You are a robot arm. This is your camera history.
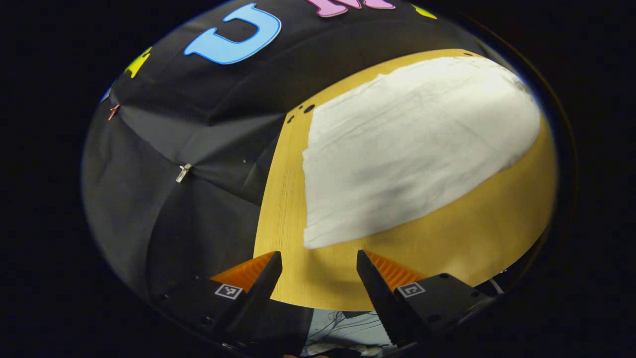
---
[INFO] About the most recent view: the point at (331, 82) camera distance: 53 cm
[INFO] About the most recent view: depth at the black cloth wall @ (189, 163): 51 cm
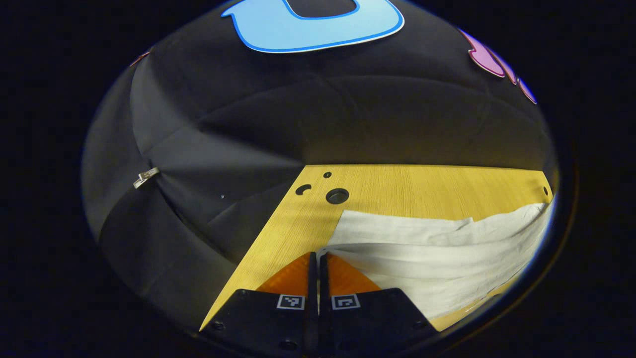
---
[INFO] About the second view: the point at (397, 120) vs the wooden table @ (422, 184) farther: The wooden table @ (422, 184)
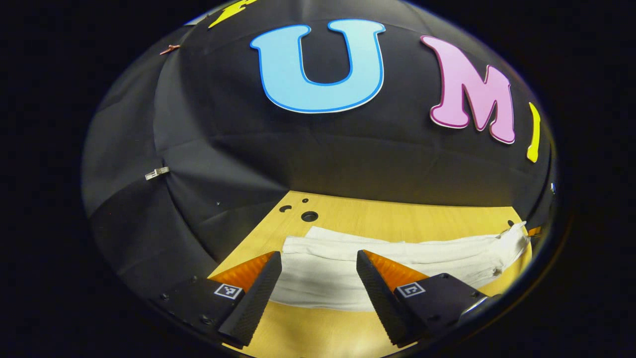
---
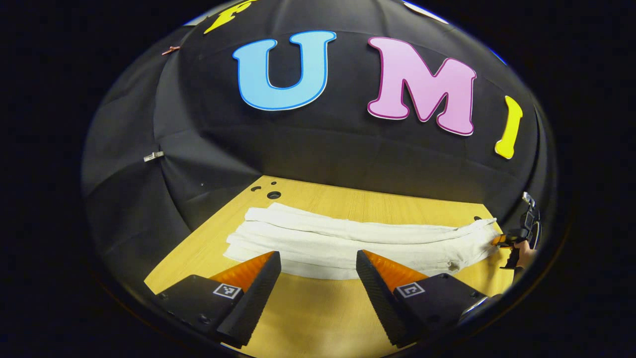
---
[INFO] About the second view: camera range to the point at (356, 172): 42 cm
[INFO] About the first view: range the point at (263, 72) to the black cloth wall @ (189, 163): 52 cm
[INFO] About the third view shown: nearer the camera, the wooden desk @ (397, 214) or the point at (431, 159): The point at (431, 159)
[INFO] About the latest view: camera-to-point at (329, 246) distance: 37 cm
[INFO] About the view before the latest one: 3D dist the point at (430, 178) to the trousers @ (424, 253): 24 cm
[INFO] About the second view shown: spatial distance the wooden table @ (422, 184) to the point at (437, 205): 8 cm
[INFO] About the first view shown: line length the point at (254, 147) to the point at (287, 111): 24 cm
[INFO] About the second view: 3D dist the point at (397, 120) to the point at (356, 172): 20 cm
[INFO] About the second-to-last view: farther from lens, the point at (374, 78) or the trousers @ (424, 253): The trousers @ (424, 253)
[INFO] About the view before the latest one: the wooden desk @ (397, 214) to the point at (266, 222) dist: 43 cm
